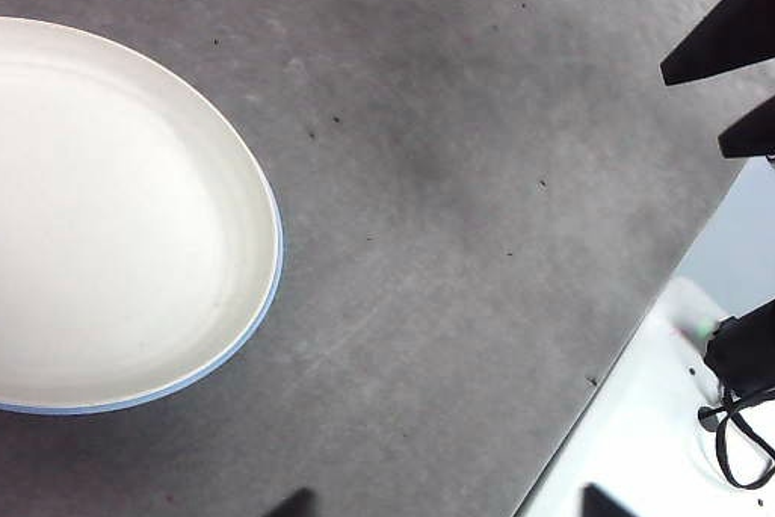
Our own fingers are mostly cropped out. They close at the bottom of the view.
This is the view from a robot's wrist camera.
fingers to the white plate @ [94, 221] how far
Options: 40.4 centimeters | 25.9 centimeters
25.9 centimeters
